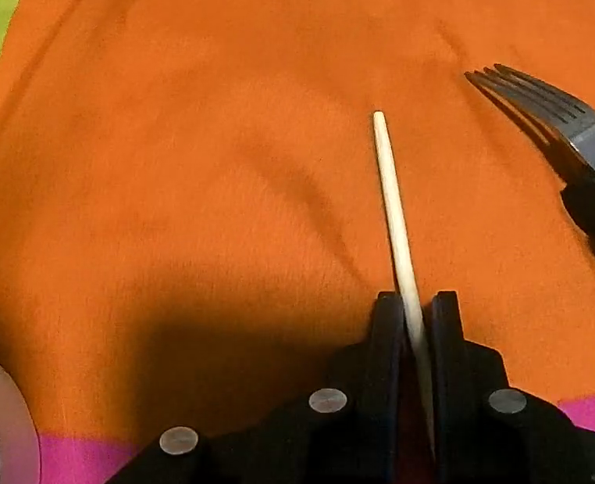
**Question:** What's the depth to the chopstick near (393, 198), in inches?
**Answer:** 5.2in.

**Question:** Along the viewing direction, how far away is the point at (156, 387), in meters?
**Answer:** 0.111m.

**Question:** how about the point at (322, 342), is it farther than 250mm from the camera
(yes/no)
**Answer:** No.

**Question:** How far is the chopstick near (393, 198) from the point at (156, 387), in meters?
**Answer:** 0.081m.

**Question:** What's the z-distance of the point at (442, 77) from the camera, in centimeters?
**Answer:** 15.1cm.

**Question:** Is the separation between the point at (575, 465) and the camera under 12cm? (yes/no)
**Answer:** Yes.

